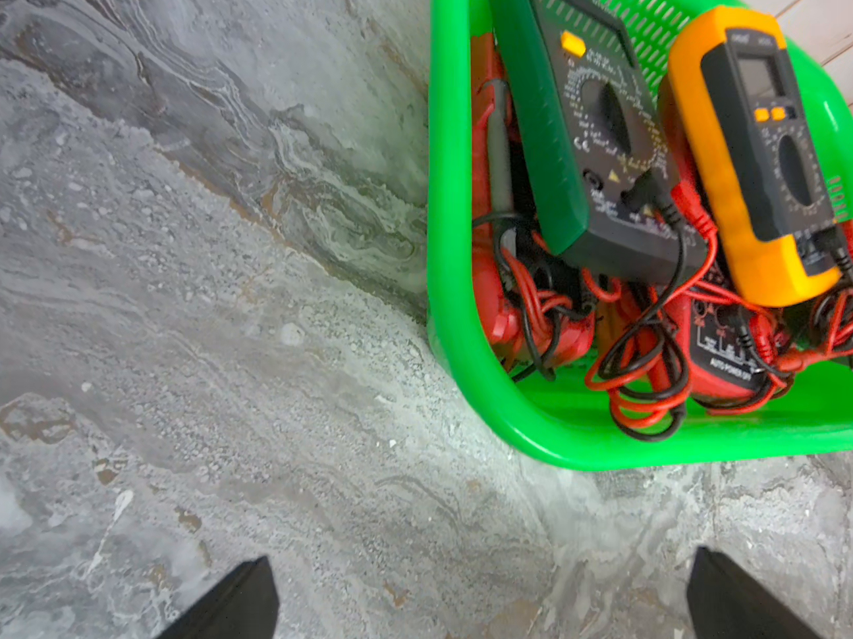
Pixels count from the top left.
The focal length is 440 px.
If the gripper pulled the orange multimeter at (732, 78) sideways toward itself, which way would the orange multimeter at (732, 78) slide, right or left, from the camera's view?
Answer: Left.
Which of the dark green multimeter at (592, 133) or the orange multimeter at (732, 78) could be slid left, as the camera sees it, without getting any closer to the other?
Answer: The dark green multimeter.
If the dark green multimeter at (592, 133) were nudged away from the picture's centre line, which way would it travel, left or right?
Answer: Right.
